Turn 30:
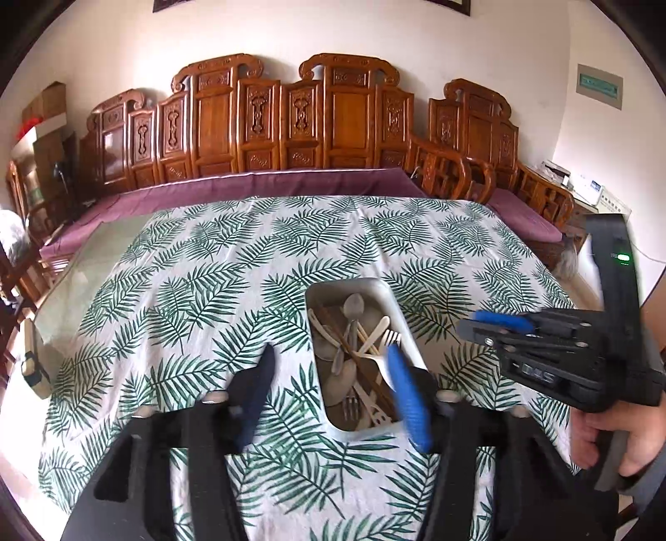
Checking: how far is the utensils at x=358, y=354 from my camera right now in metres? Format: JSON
{"result_m": 0.317}
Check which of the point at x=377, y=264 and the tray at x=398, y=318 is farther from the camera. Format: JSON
{"result": "point at x=377, y=264"}
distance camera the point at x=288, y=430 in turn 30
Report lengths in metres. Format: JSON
{"result_m": 0.255}
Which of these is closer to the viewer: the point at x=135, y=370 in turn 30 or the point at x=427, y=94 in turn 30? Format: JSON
{"result": "point at x=135, y=370 in turn 30"}
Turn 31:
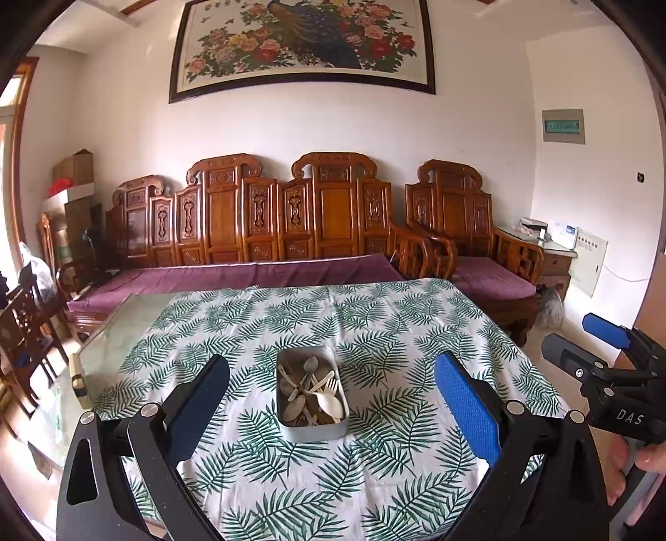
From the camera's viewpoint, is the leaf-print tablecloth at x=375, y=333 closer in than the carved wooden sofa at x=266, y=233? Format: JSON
{"result": true}
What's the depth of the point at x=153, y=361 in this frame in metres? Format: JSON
{"result_m": 0.534}
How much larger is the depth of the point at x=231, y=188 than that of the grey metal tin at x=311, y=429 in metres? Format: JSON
{"result_m": 1.058}
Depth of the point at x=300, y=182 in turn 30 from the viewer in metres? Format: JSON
{"result_m": 1.045}
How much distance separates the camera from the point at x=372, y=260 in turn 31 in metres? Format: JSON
{"result_m": 1.472}
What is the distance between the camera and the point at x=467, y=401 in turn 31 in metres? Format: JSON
{"result_m": 0.083}
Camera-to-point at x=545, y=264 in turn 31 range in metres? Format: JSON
{"result_m": 1.237}
